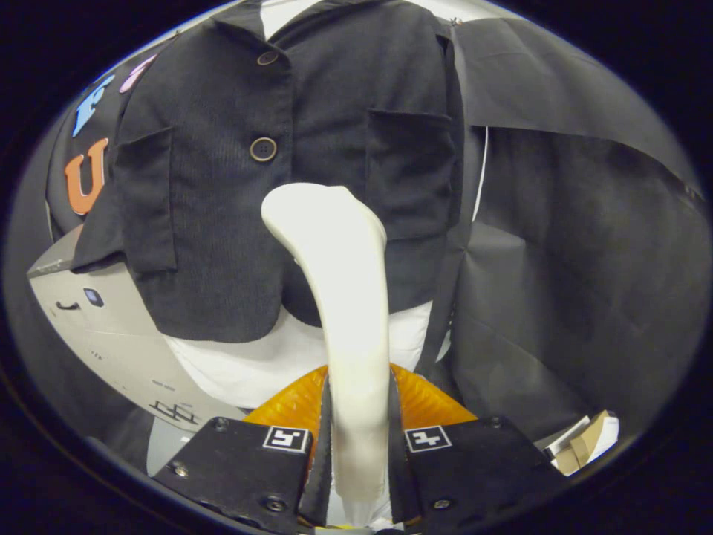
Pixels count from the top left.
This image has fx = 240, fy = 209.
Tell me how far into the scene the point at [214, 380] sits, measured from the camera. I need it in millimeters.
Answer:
232
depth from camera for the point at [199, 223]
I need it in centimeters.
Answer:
17.2
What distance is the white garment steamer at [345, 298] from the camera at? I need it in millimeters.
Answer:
118
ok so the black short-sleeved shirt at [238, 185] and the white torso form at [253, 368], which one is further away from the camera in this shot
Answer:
white torso form
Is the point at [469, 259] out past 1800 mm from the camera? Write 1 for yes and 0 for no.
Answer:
0
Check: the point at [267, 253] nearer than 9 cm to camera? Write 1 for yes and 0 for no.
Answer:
0
